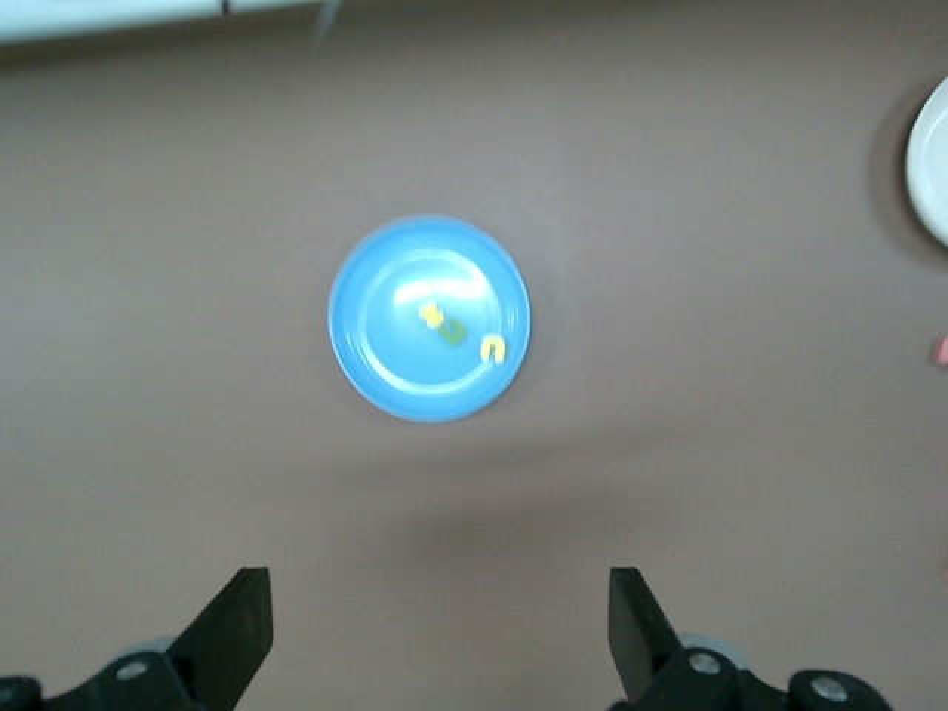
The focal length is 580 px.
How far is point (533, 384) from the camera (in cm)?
58.4
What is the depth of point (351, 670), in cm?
60.8
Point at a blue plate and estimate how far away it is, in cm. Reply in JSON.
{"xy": [430, 307], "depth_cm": 57.5}
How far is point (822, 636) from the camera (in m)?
0.593
